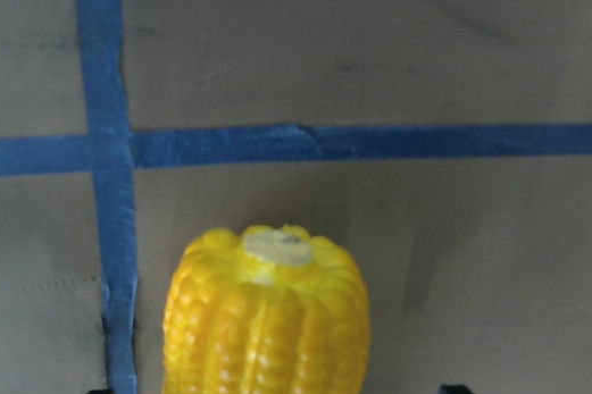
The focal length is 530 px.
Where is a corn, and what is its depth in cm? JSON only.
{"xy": [267, 321], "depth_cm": 11.3}
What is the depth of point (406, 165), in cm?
15.0
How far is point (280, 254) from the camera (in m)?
0.123
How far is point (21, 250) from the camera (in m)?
0.142
